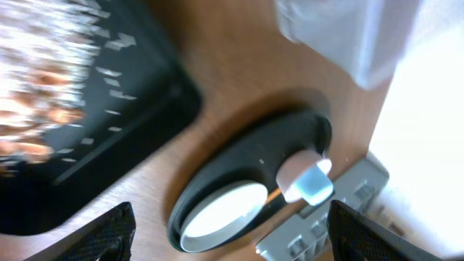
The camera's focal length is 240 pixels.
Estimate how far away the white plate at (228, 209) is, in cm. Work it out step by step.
Actual size: about 17.9 cm
Opposite edges: (181, 245), (261, 184)
Apparent size = sqrt((261 - 181)^2 + (245 - 184)^2) = 101 px
Depth = focal length * actual size / apparent size = 240 * 17.9 / 101 = 42.5 cm
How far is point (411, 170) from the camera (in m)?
0.66
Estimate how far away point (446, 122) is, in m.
0.48
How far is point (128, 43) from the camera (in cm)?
17.7
